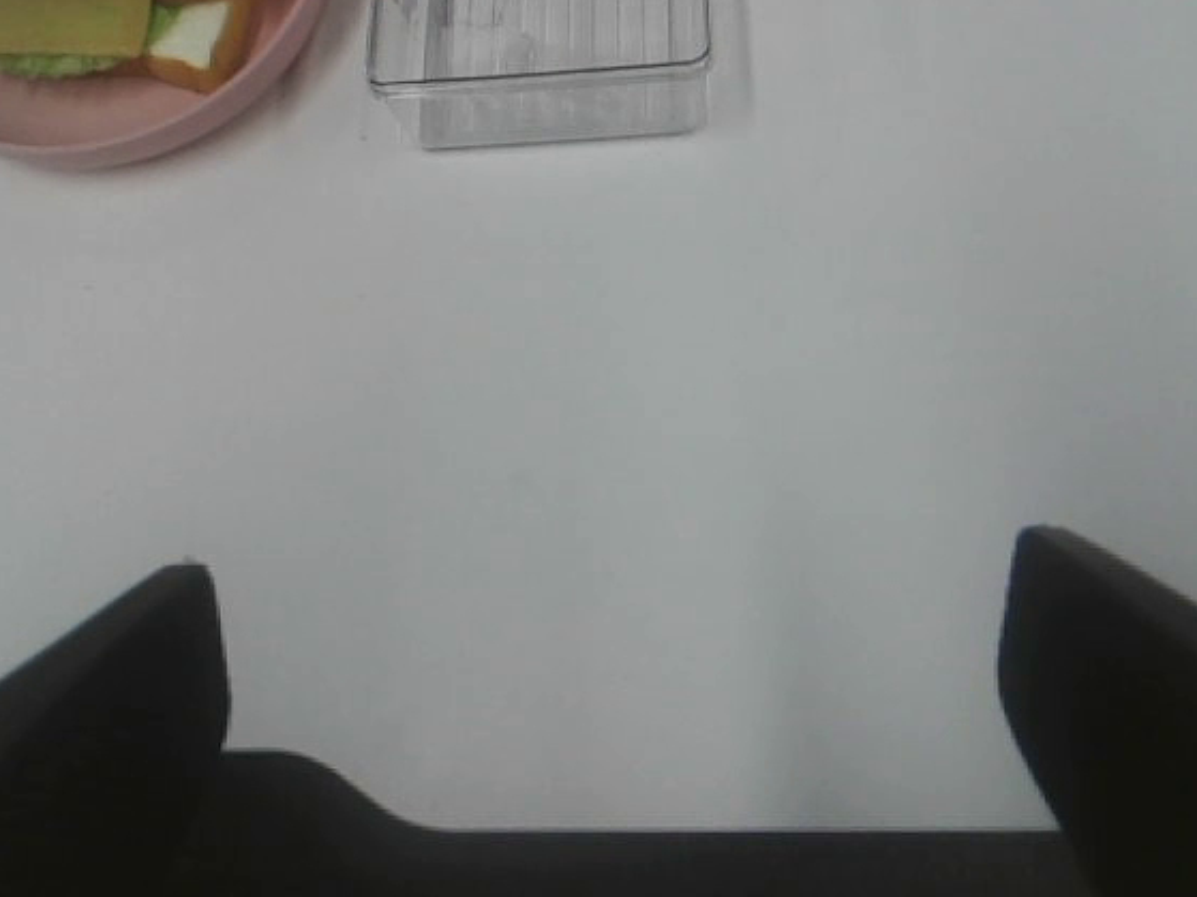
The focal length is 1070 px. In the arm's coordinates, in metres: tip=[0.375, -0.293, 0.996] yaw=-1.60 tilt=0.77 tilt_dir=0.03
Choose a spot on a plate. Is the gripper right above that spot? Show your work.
Plate: pixel (58, 125)
Where the gripper would land: (619, 737)
Error right in the picture: about -0.234 m
Error up in the picture: about 0.246 m
Picture right, in the arm's axes = (cos(yaw), sin(yaw)) = (cos(-1.60), sin(-1.60)) = (-0.029, -1.000)
Picture up, in the arm's axes = (-sin(yaw), cos(yaw)) = (1.000, -0.029)
Move = error right * picture right + error up * picture up = -0.234 * (-0.029, -1.000) + 0.246 * (1.000, -0.029) = (0.253, 0.227) m
Goal = tip + move = (0.375, -0.293) + (0.253, 0.227) = (0.628, -0.066) m
Distance to move = sqrt(0.253^2 + 0.227^2) = 0.340 m
Lined up (within 0.02 m)? 0.340 >= 0.02, so no
